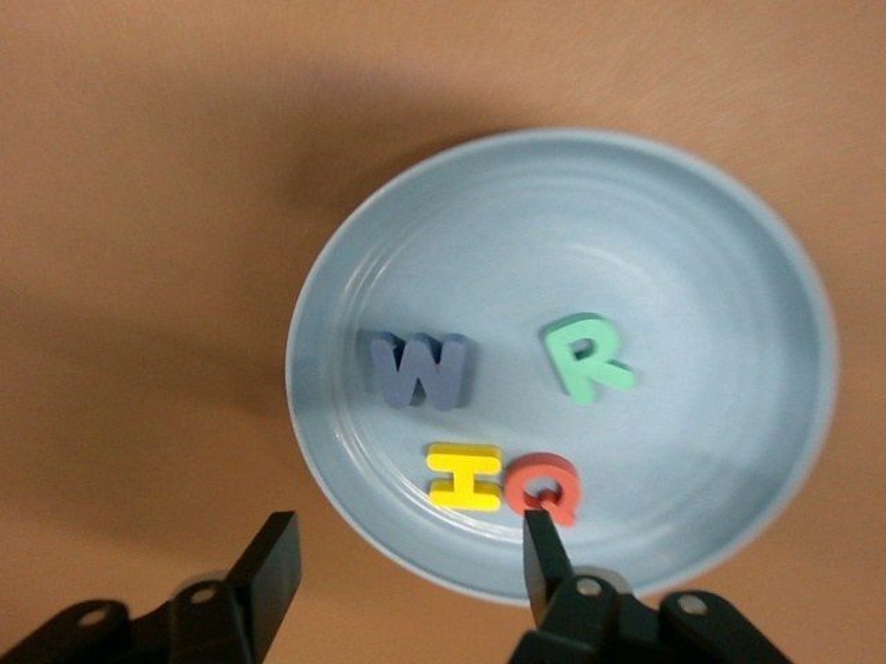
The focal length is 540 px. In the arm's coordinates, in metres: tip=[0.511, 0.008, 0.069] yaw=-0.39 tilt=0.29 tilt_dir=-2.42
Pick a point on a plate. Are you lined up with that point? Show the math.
Plate: at (521, 235)
Spot straight below the gripper: (439, 415)
Gap right in the image ≈ 0.031 m
Gap up in the image ≈ 0.077 m
Image right, in the arm's axes = (cos(yaw), sin(yaw)) = (cos(-0.39), sin(-0.39)) = (0.925, -0.380)
Image up, in the arm's axes = (-sin(yaw), cos(yaw)) = (0.380, 0.925)
Move = gap right * image right + gap up * image up = 0.031 * (0.925, -0.380) + 0.077 * (0.380, 0.925) = (0.058, 0.059) m
Target = tip + move = (0.511, 0.008) + (0.058, 0.059) = (0.569, 0.067) m
Length of the move = sqrt(0.058^2 + 0.059^2) = 0.083 m
Lined up (within 0.02 m)? 0.083 >= 0.02, so no
